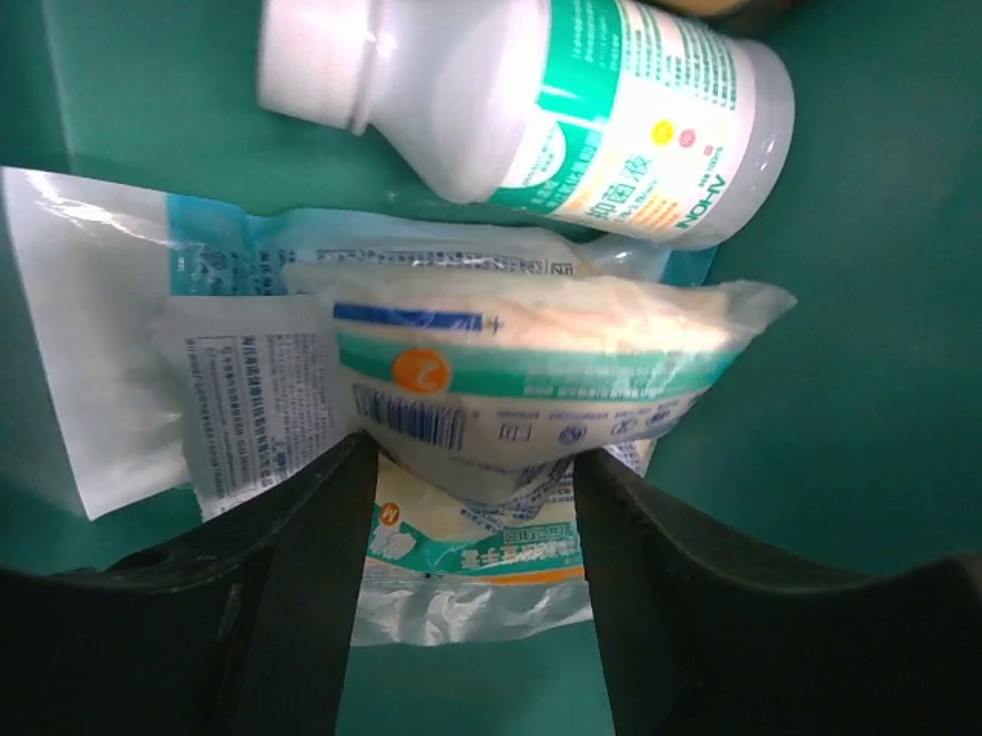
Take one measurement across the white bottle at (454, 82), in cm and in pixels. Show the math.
Physical size ~ 10.0 cm
Edge pixels: (262, 43), (785, 151)
Apparent size = sqrt((785 - 262)**2 + (151 - 43)**2) = 534 px
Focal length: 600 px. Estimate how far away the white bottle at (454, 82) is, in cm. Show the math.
Depth = focal length * physical size / apparent size = 600 * 10.0 / 534 = 11.2 cm
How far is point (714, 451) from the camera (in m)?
0.138
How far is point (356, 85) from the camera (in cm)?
10.4
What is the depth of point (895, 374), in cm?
9.8
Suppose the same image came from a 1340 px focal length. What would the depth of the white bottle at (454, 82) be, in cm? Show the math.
Depth = focal length * physical size / apparent size = 1340 * 10.0 / 534 = 25.1 cm
